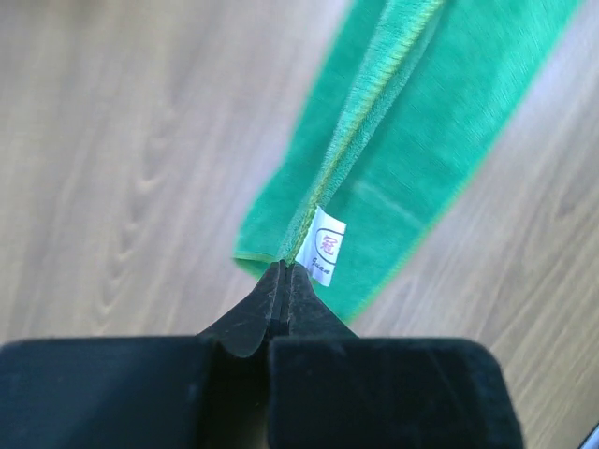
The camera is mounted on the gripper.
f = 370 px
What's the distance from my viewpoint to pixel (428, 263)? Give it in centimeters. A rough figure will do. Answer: 27 centimeters.
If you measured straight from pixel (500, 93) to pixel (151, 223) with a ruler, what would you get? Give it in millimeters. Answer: Around 265 millimeters.
